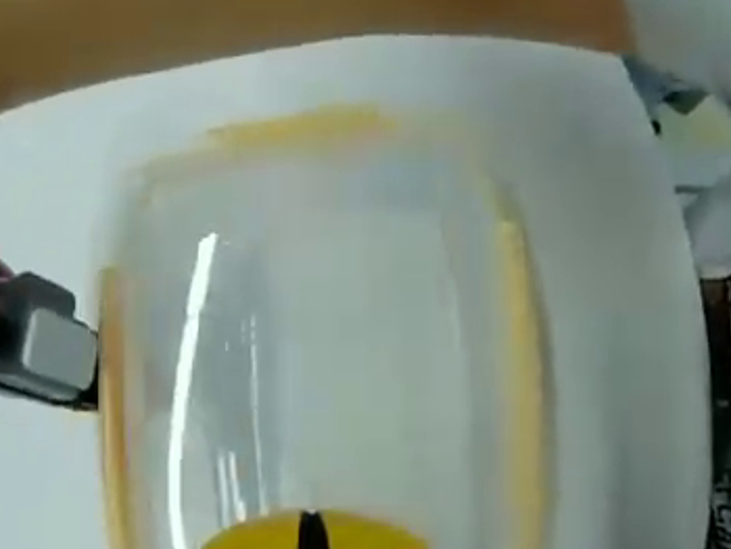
Query: Please determine how far apart the surface at column 516, row 547 and the storage box at column 322, row 372 are.
Result: around 0.133 meters
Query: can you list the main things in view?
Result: clear container with yellow edge strips, white table, grey and black gripper-like part, yellow rounded thing at the bottom
Query: How much more remote from the camera is the surface at column 232, row 92 than the storage box at column 322, row 372?
Result: around 0.045 meters
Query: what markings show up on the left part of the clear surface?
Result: bright white streaks of glare
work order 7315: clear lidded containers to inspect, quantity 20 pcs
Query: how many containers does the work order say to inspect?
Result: it says to inspect 20 pcs.
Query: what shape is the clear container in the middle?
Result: it's roughly a rectangle with rounded corners.
Query: Give the depth of the surface at column 159, row 366 relative to the camera.
Result: around 0.210 meters
